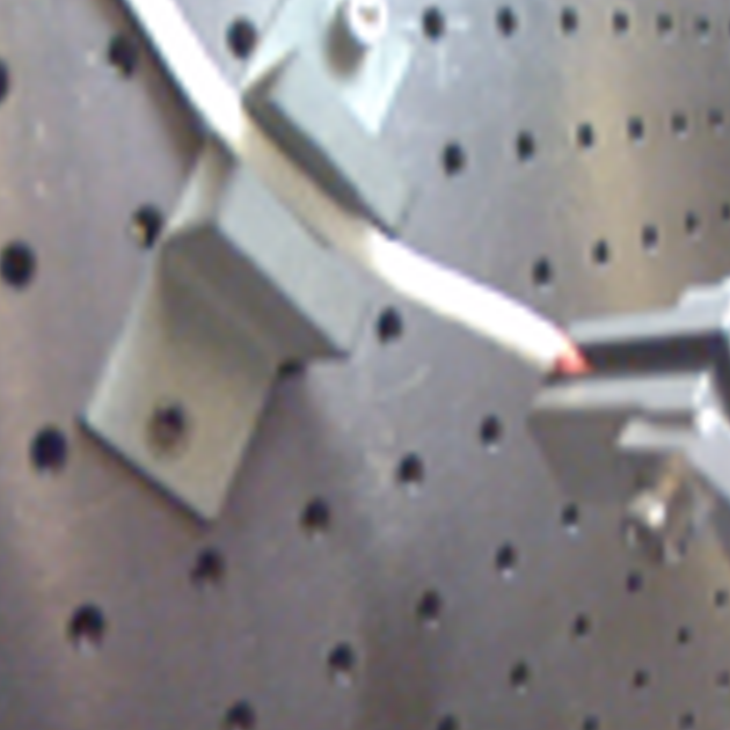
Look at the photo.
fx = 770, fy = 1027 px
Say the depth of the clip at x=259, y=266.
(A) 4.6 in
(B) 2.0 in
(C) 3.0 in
(A)
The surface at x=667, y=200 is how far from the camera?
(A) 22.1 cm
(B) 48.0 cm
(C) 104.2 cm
(A)
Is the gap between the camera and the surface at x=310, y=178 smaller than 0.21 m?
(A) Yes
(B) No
(A)
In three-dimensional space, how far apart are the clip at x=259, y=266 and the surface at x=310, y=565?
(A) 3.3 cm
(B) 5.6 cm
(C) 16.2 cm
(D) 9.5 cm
(B)
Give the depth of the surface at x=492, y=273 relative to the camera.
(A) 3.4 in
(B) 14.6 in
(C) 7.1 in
(C)
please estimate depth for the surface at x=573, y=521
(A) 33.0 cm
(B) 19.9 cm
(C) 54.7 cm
(B)
